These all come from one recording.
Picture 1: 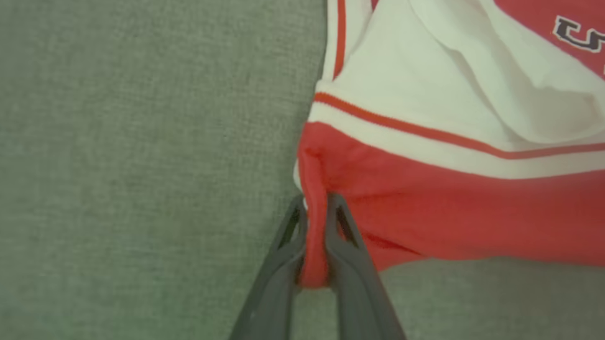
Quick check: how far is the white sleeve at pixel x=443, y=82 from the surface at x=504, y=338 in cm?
11.9

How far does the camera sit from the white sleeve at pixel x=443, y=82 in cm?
14.1

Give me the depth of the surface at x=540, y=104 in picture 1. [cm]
13.8

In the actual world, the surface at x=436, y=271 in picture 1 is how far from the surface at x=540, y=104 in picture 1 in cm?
9.4

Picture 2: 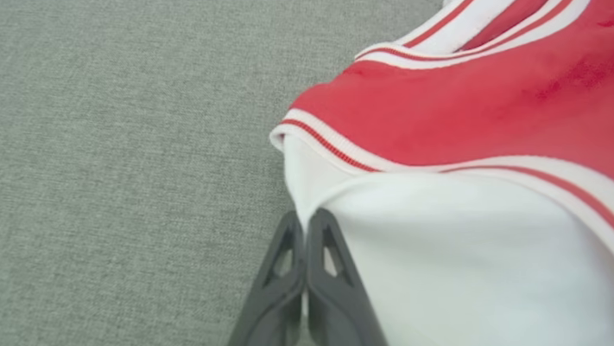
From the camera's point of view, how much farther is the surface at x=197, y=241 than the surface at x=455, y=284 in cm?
3.3

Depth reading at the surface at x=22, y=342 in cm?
13.3

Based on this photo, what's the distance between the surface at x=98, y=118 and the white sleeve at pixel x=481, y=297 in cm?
16.7

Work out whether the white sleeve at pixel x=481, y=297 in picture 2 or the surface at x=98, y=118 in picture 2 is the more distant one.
surface at x=98, y=118 in picture 2

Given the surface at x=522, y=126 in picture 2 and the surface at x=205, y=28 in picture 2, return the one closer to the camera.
surface at x=522, y=126 in picture 2

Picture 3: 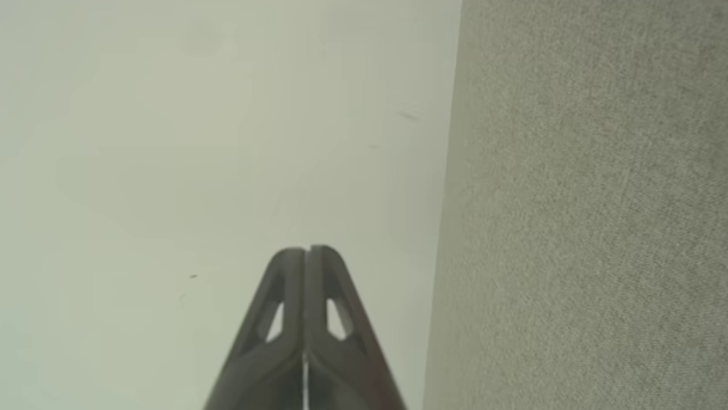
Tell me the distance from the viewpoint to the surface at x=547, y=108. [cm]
29.8

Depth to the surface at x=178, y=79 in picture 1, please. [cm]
12.0

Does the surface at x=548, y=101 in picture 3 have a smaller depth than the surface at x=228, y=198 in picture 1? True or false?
false

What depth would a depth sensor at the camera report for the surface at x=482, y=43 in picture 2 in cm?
19.9

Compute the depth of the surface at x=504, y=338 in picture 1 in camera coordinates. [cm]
12.1

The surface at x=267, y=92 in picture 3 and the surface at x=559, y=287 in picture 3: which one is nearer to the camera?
surface at x=559, y=287 in picture 3

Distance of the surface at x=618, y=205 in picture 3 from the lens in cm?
23.4

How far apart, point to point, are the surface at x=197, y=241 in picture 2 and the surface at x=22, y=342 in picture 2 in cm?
6.7

